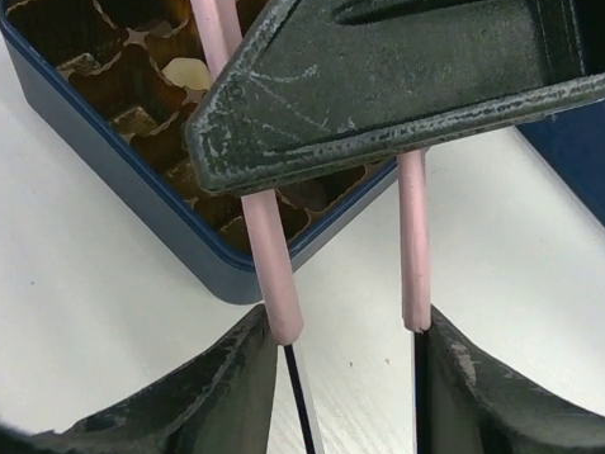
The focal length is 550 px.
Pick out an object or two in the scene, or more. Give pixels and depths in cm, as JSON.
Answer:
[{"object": "blue box", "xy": [116, 169], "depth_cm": 26.9}]

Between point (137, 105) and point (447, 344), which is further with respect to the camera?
point (137, 105)

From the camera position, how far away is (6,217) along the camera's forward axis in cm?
28.3

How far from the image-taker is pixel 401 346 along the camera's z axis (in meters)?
0.30

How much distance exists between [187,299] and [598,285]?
0.850ft

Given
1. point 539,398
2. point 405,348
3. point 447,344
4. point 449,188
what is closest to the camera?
point 539,398

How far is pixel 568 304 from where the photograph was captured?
331mm

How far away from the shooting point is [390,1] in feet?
0.31

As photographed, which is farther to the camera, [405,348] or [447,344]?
[405,348]

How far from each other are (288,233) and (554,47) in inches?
7.32

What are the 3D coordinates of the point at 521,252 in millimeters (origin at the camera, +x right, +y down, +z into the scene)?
(141, 17, 340)

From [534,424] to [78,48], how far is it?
319 millimetres

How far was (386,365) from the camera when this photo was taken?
290 millimetres

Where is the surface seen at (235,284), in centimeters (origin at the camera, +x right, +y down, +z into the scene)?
(-3.1, 2.7, 26.1)

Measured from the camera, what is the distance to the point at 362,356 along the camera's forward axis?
0.29 meters

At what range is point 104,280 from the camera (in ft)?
0.92

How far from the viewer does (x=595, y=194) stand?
37.0 cm
